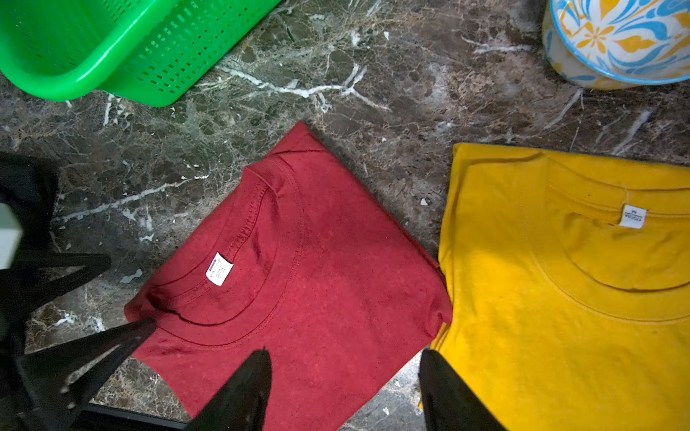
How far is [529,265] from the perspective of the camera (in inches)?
7.89

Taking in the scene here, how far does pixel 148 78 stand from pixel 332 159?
18.2 centimetres

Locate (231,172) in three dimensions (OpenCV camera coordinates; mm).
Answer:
(-117, -48, 259)

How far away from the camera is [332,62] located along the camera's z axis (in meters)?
0.245

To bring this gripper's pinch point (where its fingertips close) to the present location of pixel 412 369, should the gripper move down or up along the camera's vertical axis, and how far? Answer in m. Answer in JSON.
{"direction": "down", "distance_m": 0.081}

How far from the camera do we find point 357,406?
0.223m

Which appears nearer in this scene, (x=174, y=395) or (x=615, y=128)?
(x=615, y=128)

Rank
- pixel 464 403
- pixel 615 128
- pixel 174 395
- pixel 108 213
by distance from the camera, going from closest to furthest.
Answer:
pixel 464 403
pixel 615 128
pixel 174 395
pixel 108 213

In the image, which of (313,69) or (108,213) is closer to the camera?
(313,69)

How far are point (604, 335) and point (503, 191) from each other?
0.132 metres

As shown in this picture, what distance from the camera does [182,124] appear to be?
269 mm

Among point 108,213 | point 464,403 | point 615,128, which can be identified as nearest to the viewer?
point 464,403

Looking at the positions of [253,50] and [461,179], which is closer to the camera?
[461,179]

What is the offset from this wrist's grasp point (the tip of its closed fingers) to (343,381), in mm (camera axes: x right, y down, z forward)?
(1, 88, 128)

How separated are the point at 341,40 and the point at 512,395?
0.337 m

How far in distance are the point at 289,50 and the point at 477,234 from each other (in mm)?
250

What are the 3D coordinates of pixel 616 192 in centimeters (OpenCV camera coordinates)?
(22.5, -2.2, 19.7)

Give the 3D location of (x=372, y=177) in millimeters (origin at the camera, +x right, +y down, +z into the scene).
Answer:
(30, -39, 238)

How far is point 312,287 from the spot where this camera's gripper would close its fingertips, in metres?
0.133

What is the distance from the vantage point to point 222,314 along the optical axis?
0.235m

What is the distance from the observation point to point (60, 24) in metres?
0.231

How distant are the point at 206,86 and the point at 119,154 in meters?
0.128

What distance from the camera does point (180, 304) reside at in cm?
24.0

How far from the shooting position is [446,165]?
0.227 metres

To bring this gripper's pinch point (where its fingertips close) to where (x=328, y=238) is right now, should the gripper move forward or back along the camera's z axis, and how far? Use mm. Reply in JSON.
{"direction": "forward", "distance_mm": 131}

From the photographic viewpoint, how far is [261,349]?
9.14 inches

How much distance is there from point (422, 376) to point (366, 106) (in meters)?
0.218
